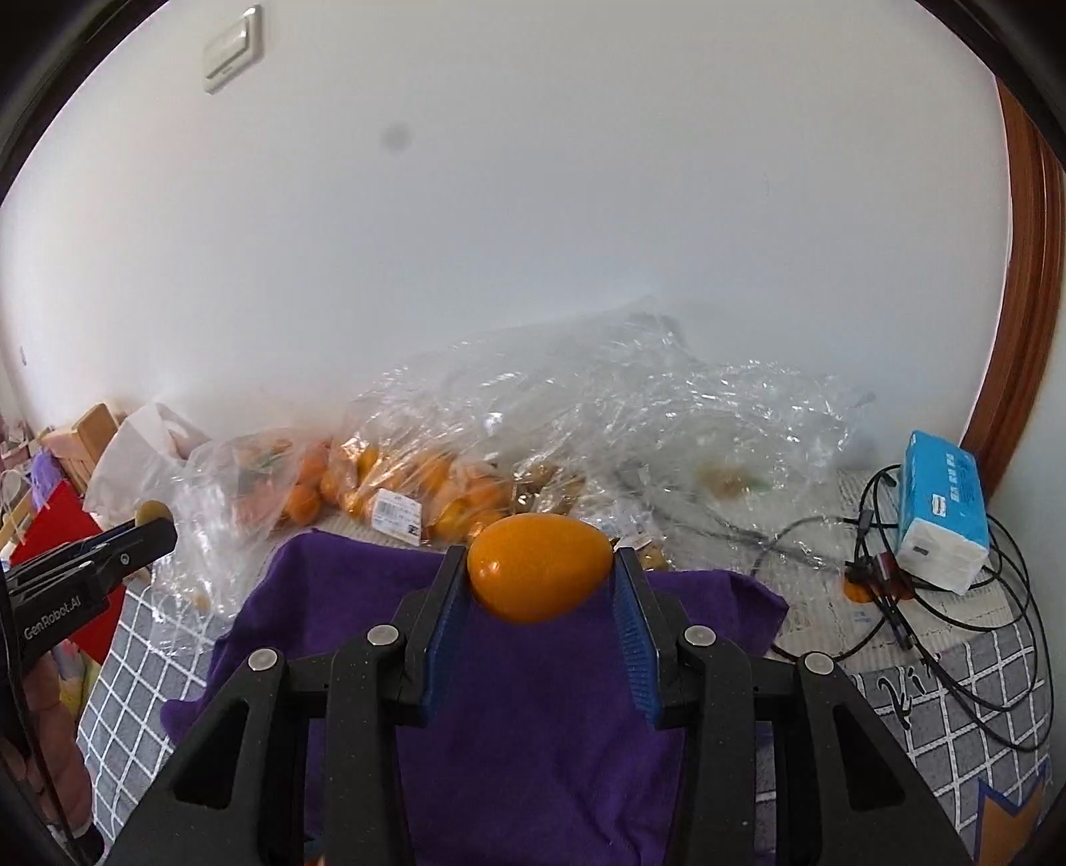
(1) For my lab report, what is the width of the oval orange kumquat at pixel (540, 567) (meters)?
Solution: 0.040 meters
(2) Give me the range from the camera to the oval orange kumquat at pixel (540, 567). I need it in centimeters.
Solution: 10.2 centimeters
